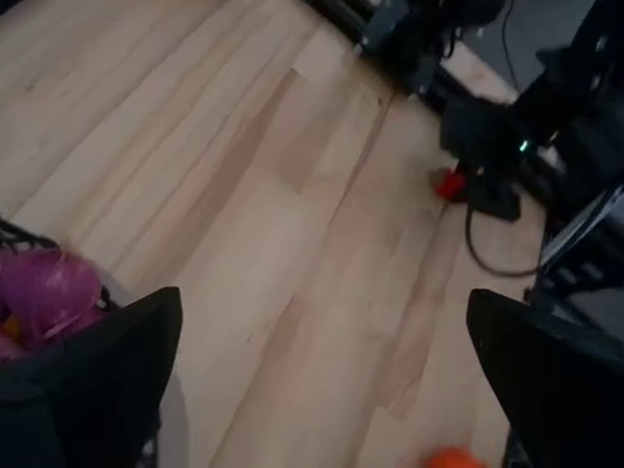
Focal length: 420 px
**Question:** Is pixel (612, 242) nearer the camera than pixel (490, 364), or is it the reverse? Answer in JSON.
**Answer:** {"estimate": "pixel (490, 364)"}

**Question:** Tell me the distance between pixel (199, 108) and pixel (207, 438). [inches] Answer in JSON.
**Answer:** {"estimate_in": 13.1}

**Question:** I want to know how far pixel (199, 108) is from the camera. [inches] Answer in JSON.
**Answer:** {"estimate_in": 18.0}

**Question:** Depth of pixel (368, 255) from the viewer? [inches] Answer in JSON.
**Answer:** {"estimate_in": 20.1}

